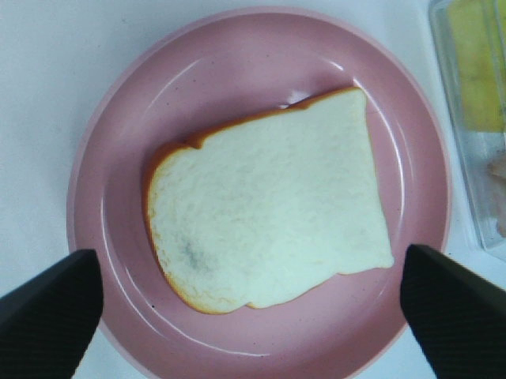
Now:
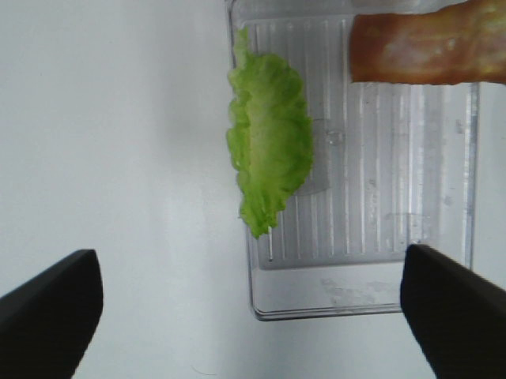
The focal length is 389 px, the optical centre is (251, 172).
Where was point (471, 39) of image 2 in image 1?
out of view
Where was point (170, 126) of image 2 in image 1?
out of view
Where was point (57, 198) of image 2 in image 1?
out of view
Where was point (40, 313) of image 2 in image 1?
on the gripper
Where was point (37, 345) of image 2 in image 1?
on the gripper
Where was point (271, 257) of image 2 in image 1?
out of view
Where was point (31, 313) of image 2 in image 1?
on the gripper
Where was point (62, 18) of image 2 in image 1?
out of view
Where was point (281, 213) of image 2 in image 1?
out of view
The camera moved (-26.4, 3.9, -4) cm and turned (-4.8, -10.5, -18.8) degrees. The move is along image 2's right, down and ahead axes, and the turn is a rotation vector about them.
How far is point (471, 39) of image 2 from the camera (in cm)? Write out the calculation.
In image 1: out of view, so can't triangulate
Estimated depth ≈ 20.9 cm
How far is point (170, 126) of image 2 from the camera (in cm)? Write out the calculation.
In image 1: out of view, so can't triangulate
Estimated depth ≈ 26.0 cm
